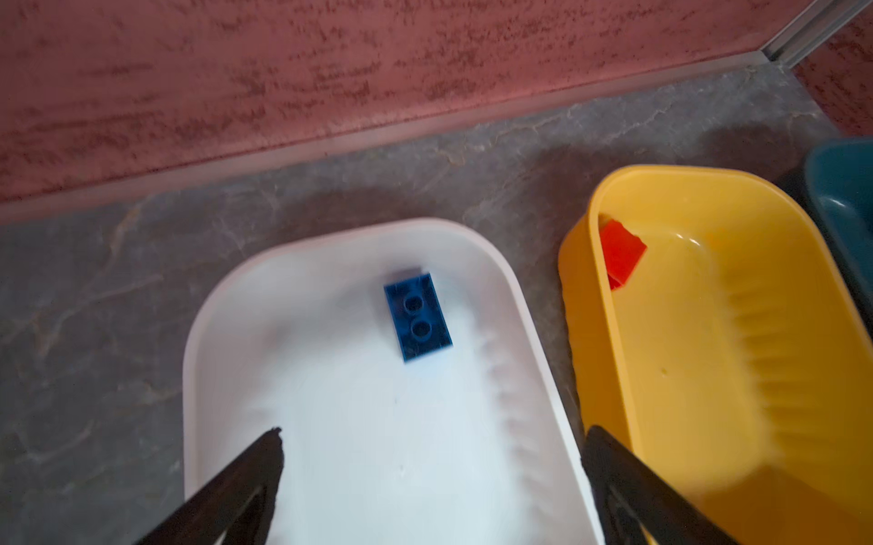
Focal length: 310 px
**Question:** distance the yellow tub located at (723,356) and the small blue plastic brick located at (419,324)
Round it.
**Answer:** approx. 0.23 metres

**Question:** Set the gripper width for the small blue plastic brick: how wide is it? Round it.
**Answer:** approx. 0.03 metres

